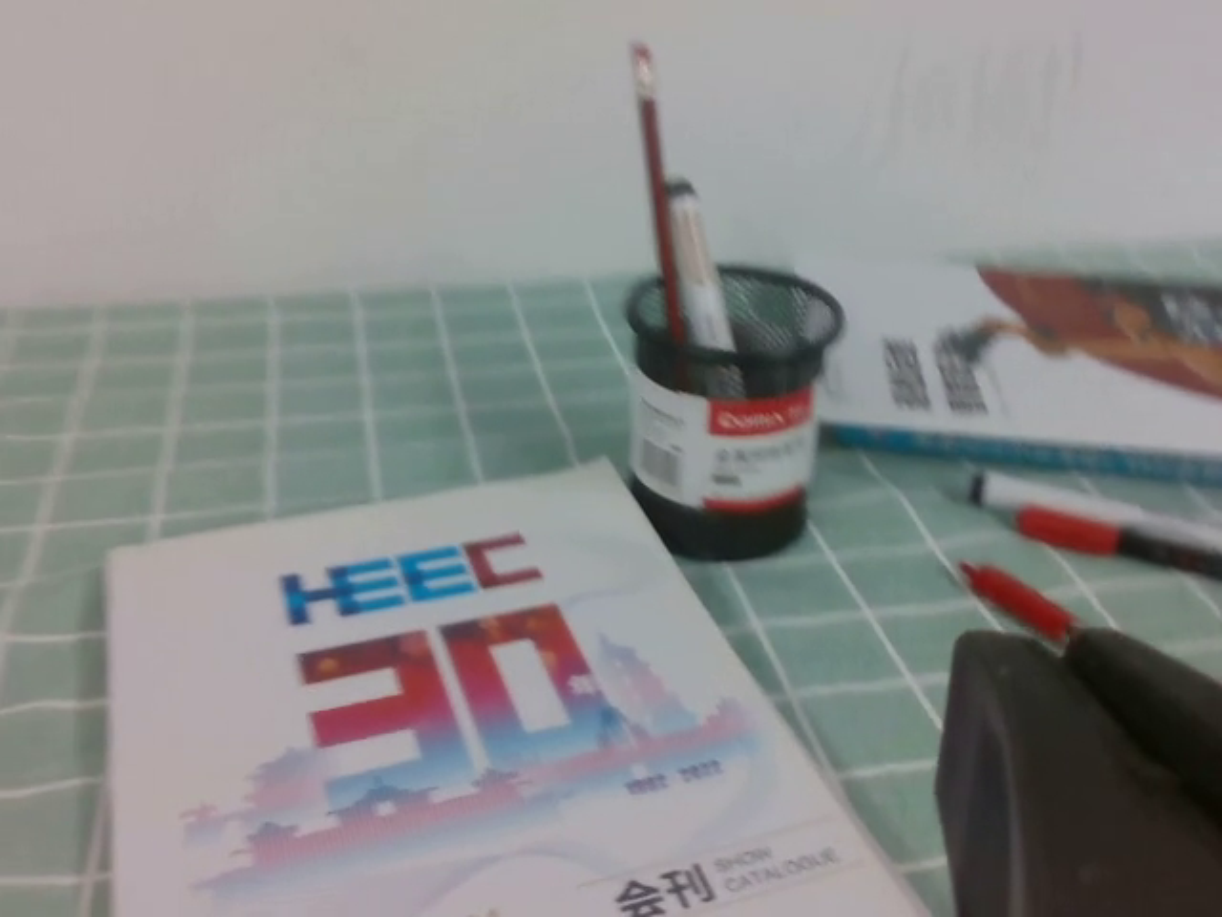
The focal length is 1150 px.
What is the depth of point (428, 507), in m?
0.507
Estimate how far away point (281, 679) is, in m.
0.411
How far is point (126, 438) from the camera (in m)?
0.585
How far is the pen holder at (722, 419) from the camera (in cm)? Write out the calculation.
True size ≈ 13.1 cm
Edge pixels: (735, 266), (735, 558)
Size in pixels = 558 − 266 = 292 px
Distance = focal length × true size ÷ size in pixels = 1150 × 13.1 ÷ 292 = 51.6 cm
